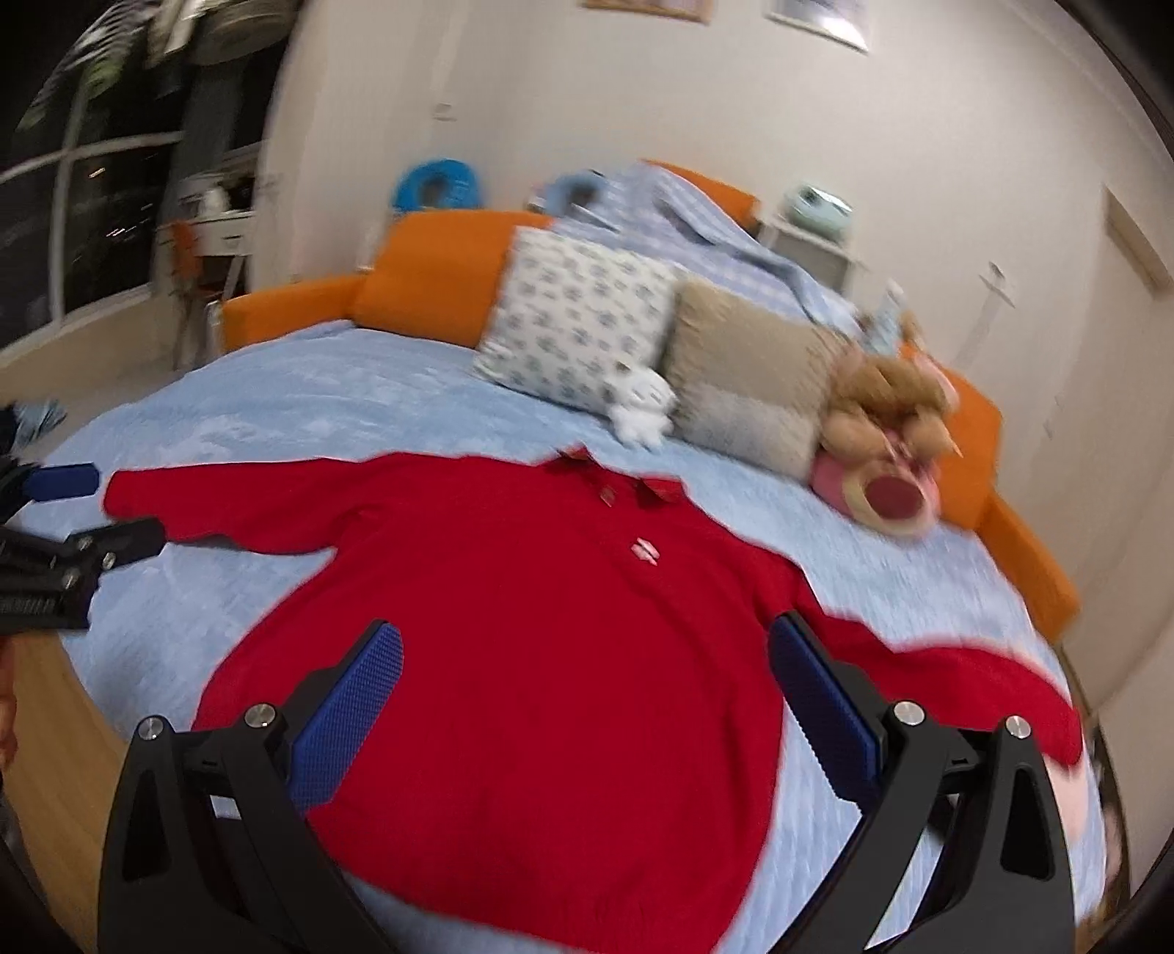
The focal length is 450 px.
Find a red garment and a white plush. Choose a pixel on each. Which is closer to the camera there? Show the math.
Red garment: at (569, 766), depth ≈ 30.1 cm
White plush: at (642, 395), depth ≈ 87.8 cm
Comparison: 30.1 < 87.8
Closer to the camera: red garment
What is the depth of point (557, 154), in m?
1.178
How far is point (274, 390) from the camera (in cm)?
73.1
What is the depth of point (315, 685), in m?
0.078
